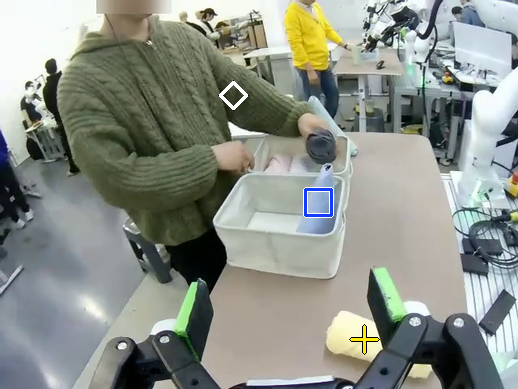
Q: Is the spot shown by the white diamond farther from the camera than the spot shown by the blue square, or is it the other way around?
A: the spot shown by the white diamond
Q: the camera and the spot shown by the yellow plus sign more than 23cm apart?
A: yes
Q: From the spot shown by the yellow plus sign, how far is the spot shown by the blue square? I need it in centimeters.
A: about 32.2cm
